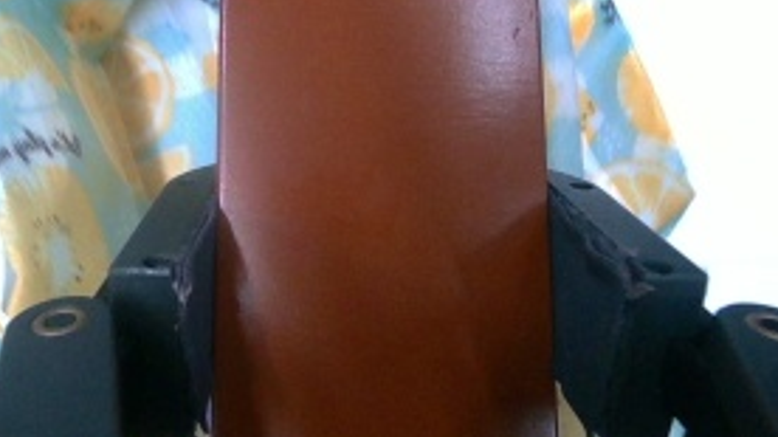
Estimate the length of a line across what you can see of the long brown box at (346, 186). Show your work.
True size ≈ 4.5 cm
Edges: (221, 186), (545, 186)
Size in pixels = 545 − 221 = 324 px
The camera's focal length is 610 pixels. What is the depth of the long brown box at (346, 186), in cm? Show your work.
Distance = focal length × true size / size in pixels = 610 × 4.5 / 324 = 8.5 cm
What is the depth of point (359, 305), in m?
0.082
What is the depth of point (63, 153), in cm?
16.7
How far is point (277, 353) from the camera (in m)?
0.081
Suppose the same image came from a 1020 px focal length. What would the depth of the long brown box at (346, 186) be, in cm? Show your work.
Distance = focal length × true size / size in pixels = 1020 × 4.5 / 324 = 14.2 cm
